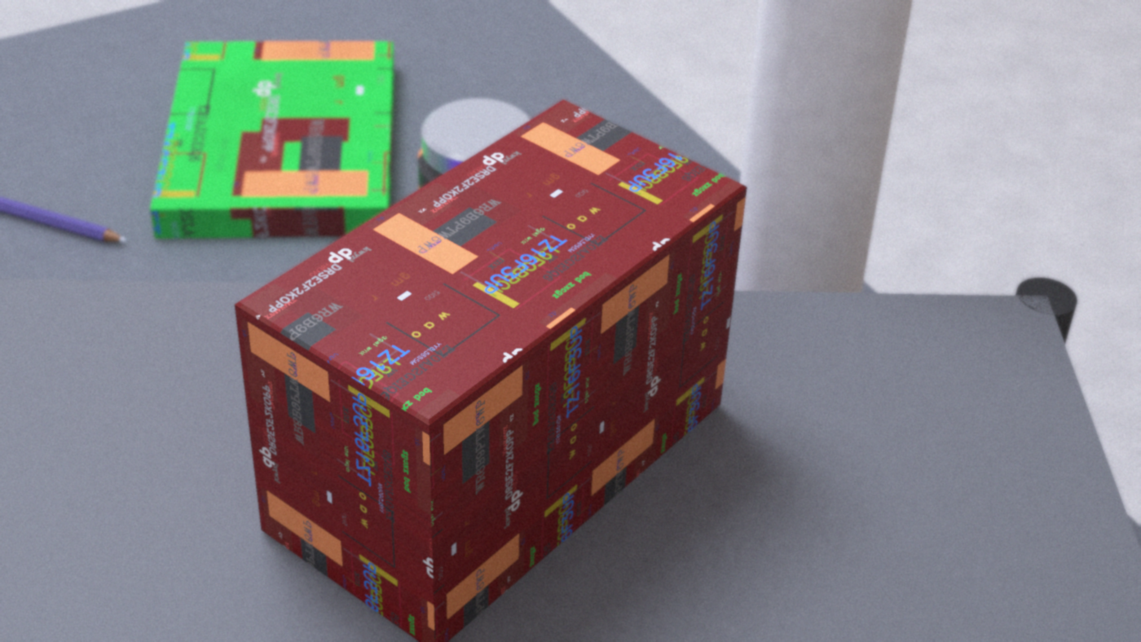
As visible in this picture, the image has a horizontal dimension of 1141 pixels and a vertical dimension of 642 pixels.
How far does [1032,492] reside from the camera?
0.468m

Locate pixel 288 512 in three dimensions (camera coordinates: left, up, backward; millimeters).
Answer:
(71, -48, -431)

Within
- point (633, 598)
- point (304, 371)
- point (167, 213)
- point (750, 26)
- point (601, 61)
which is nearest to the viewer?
point (304, 371)

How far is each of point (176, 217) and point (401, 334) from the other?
62.5 cm

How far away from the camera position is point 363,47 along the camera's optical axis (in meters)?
1.123

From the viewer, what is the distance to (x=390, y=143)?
1.051 m

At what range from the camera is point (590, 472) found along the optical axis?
44.2cm

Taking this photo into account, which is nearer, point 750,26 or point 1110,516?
point 1110,516

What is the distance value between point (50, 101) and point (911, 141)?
1463mm

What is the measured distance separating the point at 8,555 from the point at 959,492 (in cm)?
25.3

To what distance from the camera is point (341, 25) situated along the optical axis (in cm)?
118.7

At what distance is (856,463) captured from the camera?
18.69 inches

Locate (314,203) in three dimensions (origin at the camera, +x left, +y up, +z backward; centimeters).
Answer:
(14.8, 6.8, -98.8)

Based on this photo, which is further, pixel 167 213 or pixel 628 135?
pixel 167 213

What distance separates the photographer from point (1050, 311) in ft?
1.738

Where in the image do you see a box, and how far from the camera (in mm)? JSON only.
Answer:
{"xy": [488, 363], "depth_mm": 384}

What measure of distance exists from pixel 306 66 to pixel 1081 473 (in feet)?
2.399

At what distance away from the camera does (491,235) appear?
42.0 centimetres
